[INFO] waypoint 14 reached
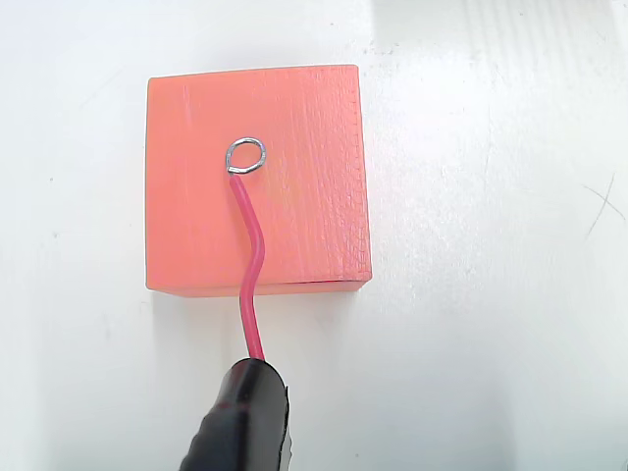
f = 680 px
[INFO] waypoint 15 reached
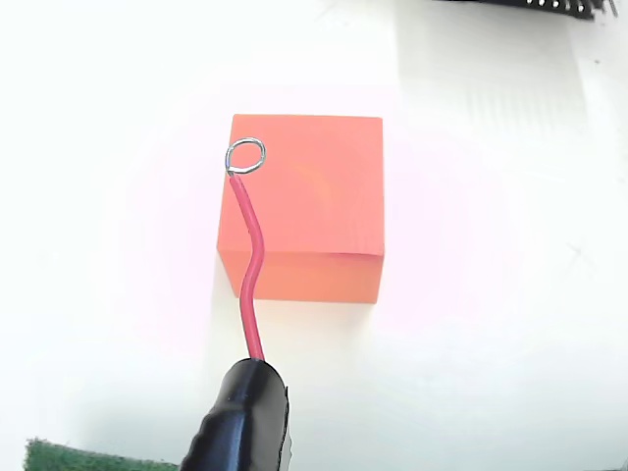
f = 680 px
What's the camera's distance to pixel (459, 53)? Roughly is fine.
It's about 31cm away.
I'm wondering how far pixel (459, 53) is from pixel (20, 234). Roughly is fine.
Just about 22cm.
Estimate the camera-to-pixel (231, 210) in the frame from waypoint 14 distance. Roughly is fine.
I'd say 15cm.
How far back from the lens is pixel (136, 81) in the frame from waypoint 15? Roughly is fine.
I'd say 30cm.
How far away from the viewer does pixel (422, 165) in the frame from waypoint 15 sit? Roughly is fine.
It's 28cm away.
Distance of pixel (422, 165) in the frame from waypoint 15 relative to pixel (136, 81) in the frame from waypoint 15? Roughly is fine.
Around 14cm, point to point.
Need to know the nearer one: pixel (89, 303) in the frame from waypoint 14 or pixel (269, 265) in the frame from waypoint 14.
The nearer one is pixel (269, 265) in the frame from waypoint 14.
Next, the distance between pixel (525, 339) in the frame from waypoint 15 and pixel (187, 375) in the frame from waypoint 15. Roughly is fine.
Looks like 13cm.
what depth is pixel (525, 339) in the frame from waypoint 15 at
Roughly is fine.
Approximately 24cm.
